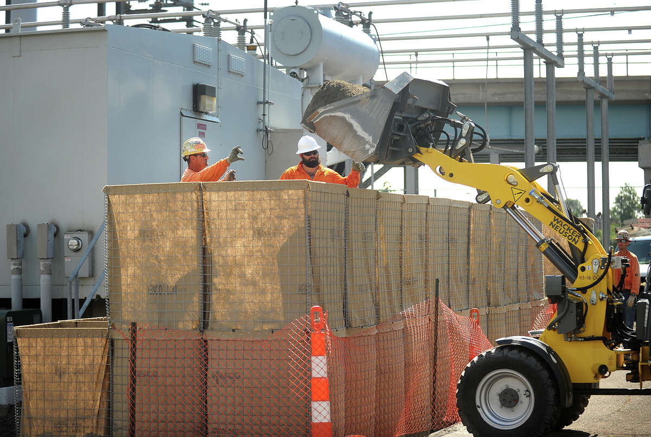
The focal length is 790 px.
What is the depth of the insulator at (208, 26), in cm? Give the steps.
Endpoints: (208, 17), (208, 36)
True size ≈ 35.6 cm
Size in pixels = 36 − 17 = 19 px
Depth = focal length × true size ÷ size in pixels = 790 × 35.6 ÷ 19 = 1480.2 cm
